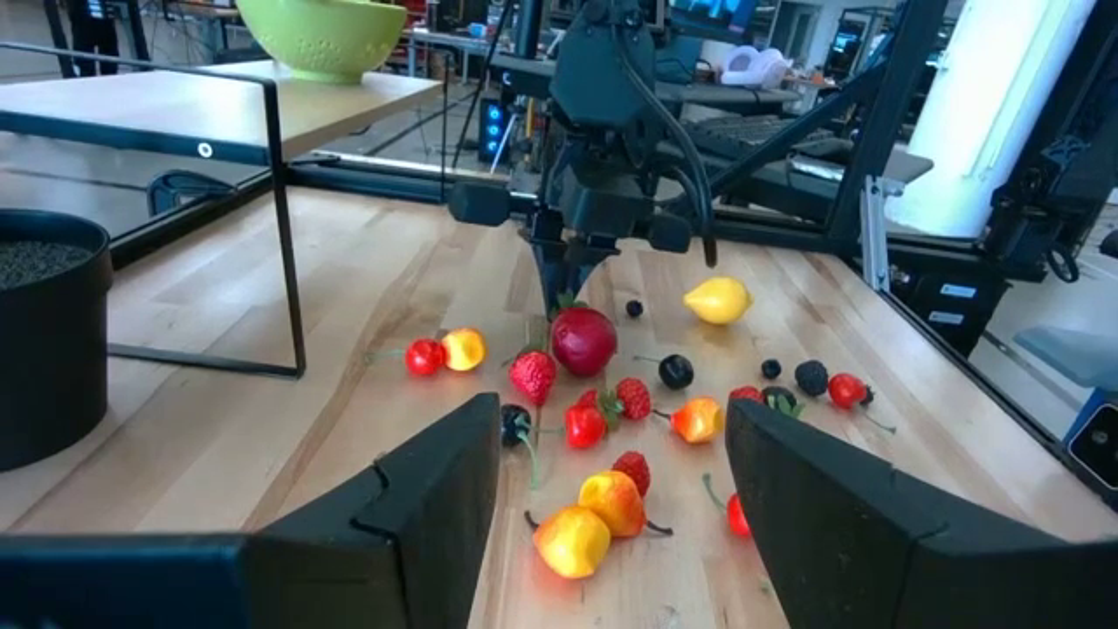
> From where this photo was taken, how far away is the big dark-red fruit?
About 16.4 inches.
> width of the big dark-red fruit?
About 2.0 inches.
